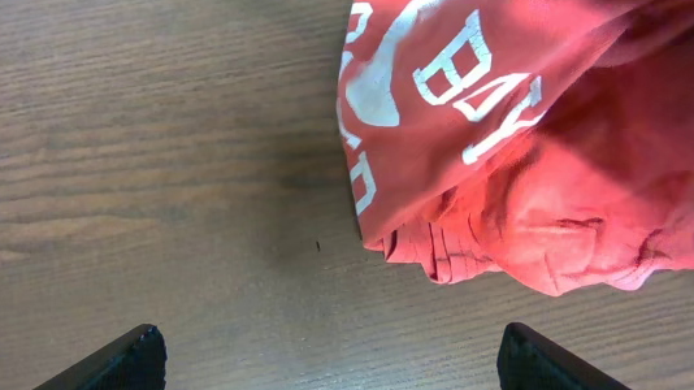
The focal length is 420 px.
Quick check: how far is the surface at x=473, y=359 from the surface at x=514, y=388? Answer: Approx. 16.4 cm.
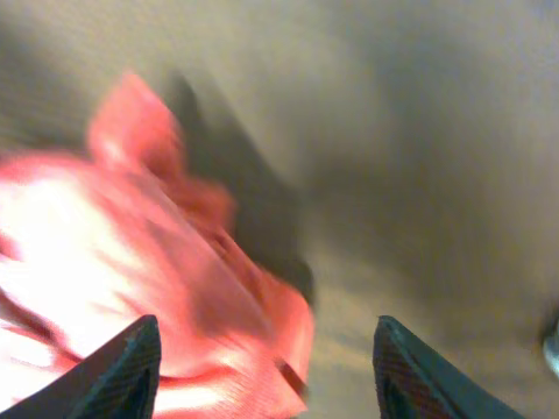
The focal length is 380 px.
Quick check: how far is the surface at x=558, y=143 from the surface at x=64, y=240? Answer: Approx. 28.8 cm.
